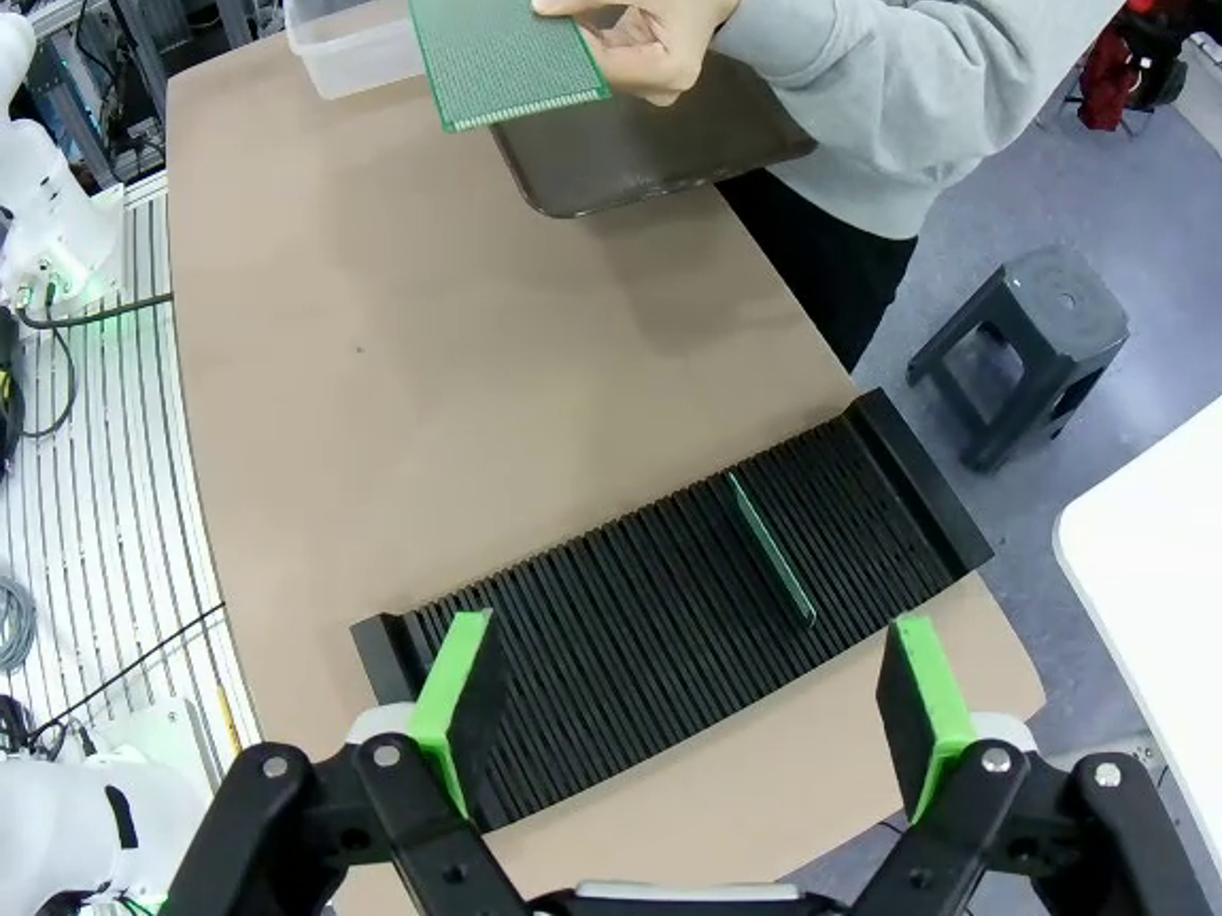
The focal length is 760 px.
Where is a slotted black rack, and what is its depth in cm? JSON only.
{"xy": [649, 628], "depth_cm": 57.0}
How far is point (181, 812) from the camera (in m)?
0.559
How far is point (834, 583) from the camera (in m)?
0.599
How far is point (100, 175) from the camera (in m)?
1.665
